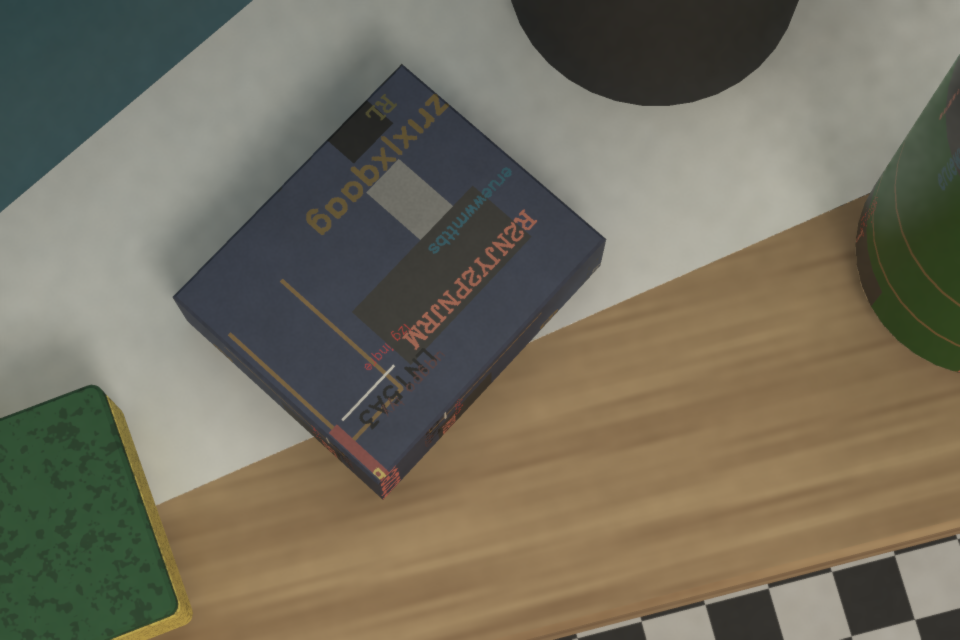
Point (x=495, y=316) appears at a camera distance of 461 mm.
From the viewpoint of this photo, the box at pixel (x=391, y=279) is 464 mm away.
From the lens, point (x=332, y=451) is about 473 mm away.
The z-distance from the camera to point (x=411, y=425) is 454 mm.
The z-distance from the camera to point (x=84, y=206) is 496 mm.
Between the box at pixel (x=391, y=279) and point (x=366, y=474), the distance is 49 mm.
